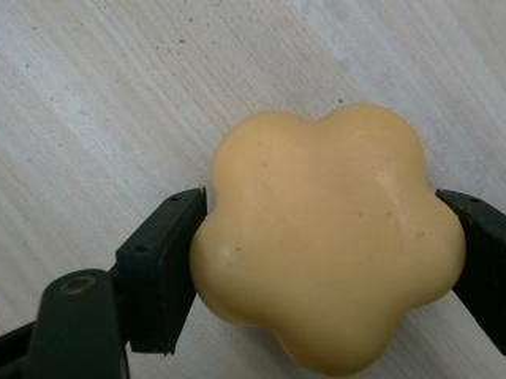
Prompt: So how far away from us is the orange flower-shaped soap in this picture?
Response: Its depth is about 7.1 cm.

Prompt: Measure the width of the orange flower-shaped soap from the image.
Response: Approximately 5.8 cm.

